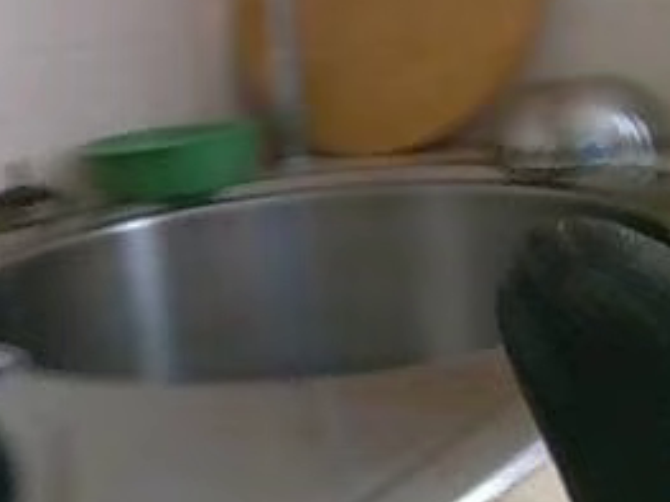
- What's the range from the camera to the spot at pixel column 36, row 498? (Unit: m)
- about 0.310m
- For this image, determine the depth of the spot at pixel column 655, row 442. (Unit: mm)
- about 83mm
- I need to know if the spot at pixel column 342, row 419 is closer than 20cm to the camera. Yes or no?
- no
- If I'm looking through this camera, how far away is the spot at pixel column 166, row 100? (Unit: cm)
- about 87.5cm
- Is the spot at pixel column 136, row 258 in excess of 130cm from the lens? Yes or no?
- no
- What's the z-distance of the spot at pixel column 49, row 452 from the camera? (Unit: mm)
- about 345mm
